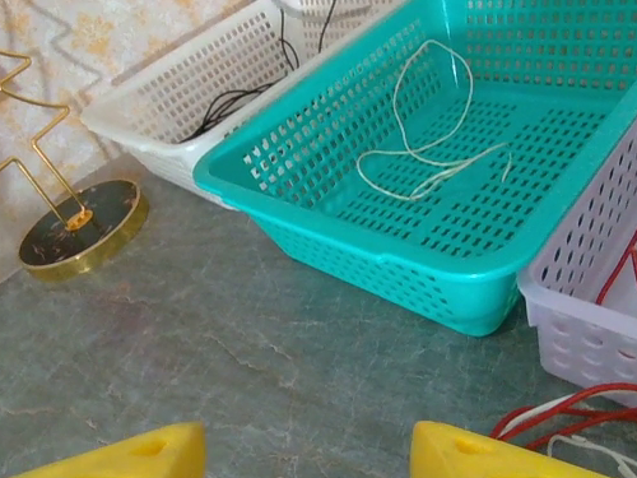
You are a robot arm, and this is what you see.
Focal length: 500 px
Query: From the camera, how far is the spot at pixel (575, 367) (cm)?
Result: Depth: 26.2 cm.
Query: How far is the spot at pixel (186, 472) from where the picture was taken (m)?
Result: It's 0.078 m away.
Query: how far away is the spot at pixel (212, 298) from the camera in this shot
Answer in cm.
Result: It's 42.5 cm away.
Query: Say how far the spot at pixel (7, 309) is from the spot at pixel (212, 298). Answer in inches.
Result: Around 10.0 in, point to point.
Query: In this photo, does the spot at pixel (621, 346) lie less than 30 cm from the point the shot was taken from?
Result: Yes.
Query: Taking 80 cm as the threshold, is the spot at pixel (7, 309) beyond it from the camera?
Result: No.
